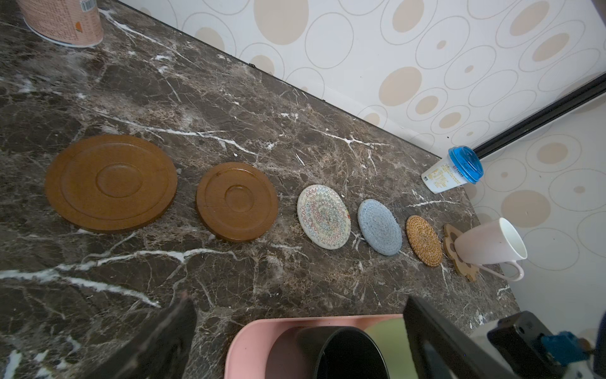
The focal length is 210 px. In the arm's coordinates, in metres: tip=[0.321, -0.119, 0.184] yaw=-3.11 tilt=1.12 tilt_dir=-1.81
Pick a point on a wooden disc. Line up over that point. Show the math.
Wooden disc: at (111, 183)
Going straight down, the gripper lands at: (220, 327)
Offset right in the image ≈ -0.138 m
Offset up in the image ≈ 0.120 m
Image right, in the arm's axes = (cos(yaw), sin(yaw)) = (cos(-3.11), sin(-3.11)) = (-1.000, -0.032)
Image up, in the arm's axes = (-sin(yaw), cos(yaw)) = (0.032, -1.000)
Move = offset right * image right + offset up * image up = -0.138 * (-1.000, -0.032) + 0.120 * (0.032, -1.000) = (0.142, -0.116) m
Target = tip + move = (0.321, -0.119) + (0.142, -0.116) = (0.463, -0.235) m
Distance to move = sqrt(0.142^2 + (-0.116)^2) = 0.183 m
Lined up already (within 0.02 m)? 0.183 >= 0.02, so no
